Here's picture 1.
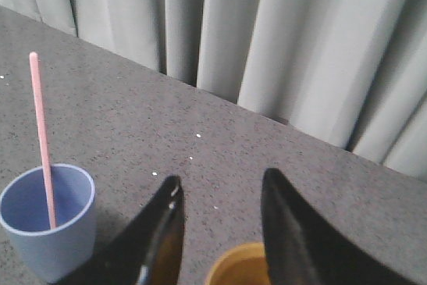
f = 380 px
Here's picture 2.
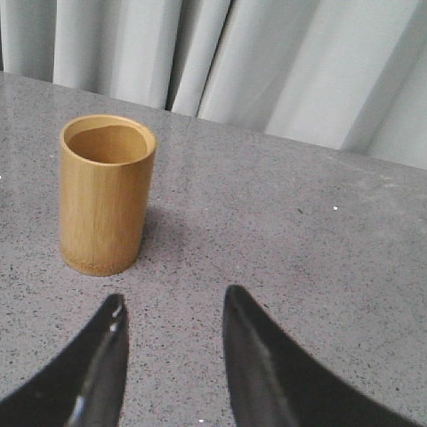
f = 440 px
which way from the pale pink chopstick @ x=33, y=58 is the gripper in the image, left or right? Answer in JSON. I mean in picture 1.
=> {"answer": "right"}
